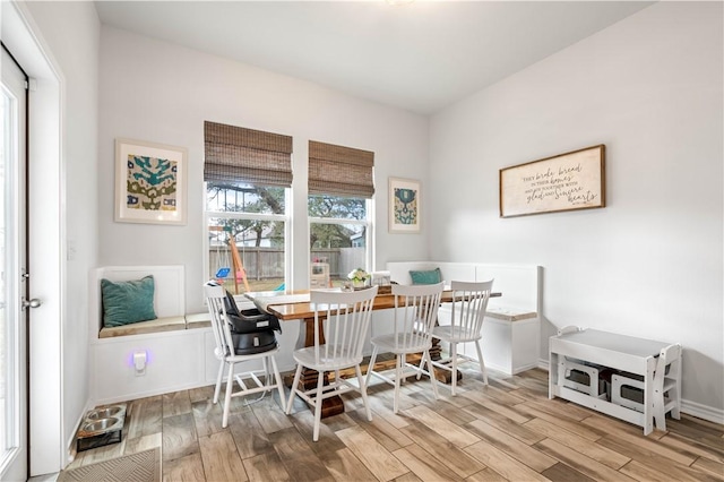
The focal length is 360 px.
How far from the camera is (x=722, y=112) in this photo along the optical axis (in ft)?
7.74

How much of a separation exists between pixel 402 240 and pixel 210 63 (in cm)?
282

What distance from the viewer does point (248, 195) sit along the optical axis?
3.59 m

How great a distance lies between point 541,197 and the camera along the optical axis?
11.2 feet

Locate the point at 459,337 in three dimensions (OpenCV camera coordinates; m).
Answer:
(0.76, 0.75, 2.77)

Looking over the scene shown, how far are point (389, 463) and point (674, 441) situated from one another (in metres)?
1.71

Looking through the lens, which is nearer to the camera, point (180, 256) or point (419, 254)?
point (180, 256)

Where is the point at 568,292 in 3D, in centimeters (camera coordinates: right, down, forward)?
(185, 46, 320)

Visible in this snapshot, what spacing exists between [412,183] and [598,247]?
2.29 metres

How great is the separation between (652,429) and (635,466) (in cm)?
52

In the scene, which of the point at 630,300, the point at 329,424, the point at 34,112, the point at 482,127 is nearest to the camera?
the point at 34,112

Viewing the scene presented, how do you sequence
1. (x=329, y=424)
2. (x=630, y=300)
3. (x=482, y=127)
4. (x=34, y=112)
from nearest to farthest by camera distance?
(x=34, y=112) < (x=329, y=424) < (x=630, y=300) < (x=482, y=127)

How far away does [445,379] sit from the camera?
2996 mm

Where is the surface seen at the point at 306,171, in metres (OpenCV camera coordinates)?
(-0.61, -0.75, 3.86)

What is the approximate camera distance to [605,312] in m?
2.94

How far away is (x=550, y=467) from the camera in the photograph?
6.02 ft

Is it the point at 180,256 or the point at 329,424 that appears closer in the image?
the point at 329,424

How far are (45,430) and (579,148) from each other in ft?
13.5

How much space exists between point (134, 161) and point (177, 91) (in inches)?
29.4

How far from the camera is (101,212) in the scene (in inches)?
113

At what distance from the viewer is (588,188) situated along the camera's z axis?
3.04m

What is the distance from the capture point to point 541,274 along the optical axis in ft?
11.2

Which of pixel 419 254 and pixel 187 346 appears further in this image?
pixel 419 254
